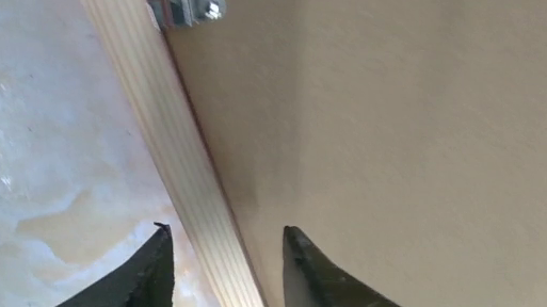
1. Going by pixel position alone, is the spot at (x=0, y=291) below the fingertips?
yes
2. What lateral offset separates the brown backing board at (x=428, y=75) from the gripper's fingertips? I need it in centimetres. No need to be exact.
7 cm right
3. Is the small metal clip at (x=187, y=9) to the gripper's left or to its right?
left
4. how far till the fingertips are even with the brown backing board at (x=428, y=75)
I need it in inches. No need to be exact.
2 in
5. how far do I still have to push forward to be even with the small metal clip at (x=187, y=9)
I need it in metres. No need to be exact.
0.04 m
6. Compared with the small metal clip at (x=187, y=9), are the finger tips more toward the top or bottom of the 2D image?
bottom
